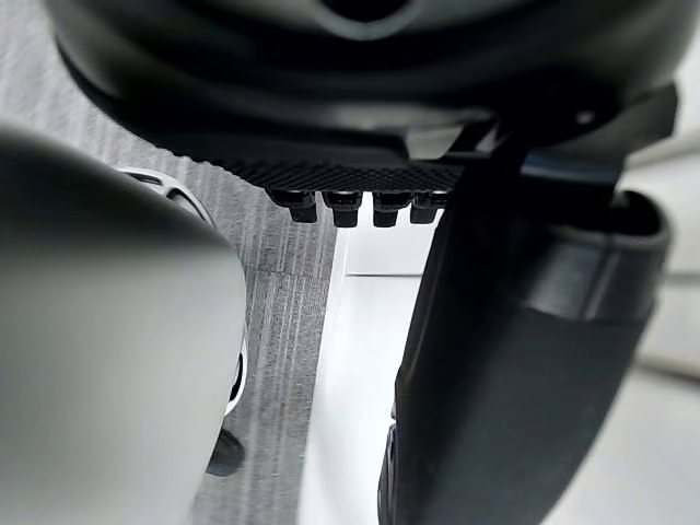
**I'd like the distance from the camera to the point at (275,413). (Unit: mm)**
Approx. 608 millimetres

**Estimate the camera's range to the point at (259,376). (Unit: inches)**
Approx. 23.4 inches

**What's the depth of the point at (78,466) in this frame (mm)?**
Approx. 89 millimetres

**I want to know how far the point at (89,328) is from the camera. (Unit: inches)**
Approx. 3.6 inches

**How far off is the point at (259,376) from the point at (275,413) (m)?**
Approx. 0.078 metres

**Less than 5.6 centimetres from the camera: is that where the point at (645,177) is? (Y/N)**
N

